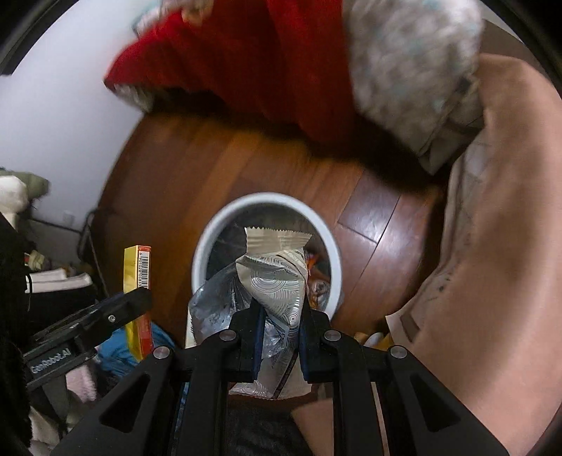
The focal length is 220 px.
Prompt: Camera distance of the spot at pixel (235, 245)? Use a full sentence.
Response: The spot at pixel (235, 245) appears at a camera distance of 0.415 metres.

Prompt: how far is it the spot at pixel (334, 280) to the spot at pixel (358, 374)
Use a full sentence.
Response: The spot at pixel (334, 280) and the spot at pixel (358, 374) sit about 0.213 metres from each other.

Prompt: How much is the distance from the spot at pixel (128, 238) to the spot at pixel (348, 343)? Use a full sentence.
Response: A straight line from the spot at pixel (128, 238) to the spot at pixel (348, 343) would be 1.136 metres long.

